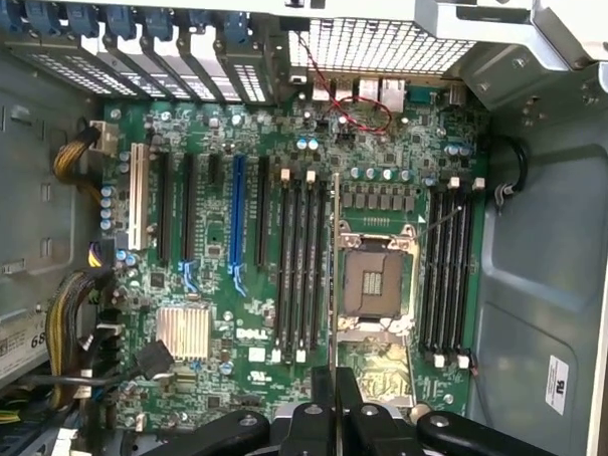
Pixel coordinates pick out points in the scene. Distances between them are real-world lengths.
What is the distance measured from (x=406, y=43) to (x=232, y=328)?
254 millimetres

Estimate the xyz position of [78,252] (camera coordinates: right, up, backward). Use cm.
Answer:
(-17.9, -2.0, -31.1)

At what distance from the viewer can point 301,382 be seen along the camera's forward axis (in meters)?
0.342

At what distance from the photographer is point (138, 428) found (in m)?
0.339

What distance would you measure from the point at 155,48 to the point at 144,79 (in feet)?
0.204

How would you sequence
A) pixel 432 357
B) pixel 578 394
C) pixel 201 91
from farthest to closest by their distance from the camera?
1. pixel 432 357
2. pixel 201 91
3. pixel 578 394

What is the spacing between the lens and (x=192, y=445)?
0.082m

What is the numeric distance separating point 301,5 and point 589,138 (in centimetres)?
16.8

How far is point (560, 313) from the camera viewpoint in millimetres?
231

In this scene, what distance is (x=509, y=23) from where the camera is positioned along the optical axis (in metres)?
0.195

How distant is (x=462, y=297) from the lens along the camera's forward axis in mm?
336

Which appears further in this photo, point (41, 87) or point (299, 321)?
point (299, 321)

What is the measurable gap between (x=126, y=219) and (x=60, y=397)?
0.140 metres

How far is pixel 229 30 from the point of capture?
207mm

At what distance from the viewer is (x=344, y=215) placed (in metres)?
0.334

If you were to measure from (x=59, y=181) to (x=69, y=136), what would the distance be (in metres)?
0.037

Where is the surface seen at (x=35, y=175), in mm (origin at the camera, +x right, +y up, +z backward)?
(-177, 35, -257)

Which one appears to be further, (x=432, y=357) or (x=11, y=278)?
(x=432, y=357)

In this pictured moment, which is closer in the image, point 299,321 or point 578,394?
point 578,394

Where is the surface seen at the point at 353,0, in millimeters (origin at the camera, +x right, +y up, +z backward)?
(22, 102, -176)

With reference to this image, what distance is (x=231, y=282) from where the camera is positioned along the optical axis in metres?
0.336

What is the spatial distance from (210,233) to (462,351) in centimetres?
23.5

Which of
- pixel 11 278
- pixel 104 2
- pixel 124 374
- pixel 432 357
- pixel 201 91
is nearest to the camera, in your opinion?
pixel 104 2
